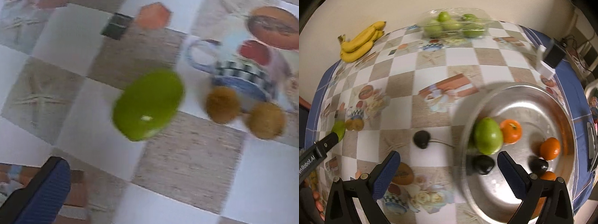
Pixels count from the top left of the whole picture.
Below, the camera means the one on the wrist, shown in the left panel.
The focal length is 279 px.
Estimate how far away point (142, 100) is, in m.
0.17
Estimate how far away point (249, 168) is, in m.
0.18
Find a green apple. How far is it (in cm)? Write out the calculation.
Pixel: (147, 104)
Opposite edges: (118, 130), (180, 79)
Size in pixels = √((180 - 118)² + (130 - 79)²) = 80 px
Physical size ≈ 5.3 cm
Distance = focal length × physical size / size in pixels = 279 × 5.3 / 80 = 18.5 cm
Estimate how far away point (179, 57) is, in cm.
21.7
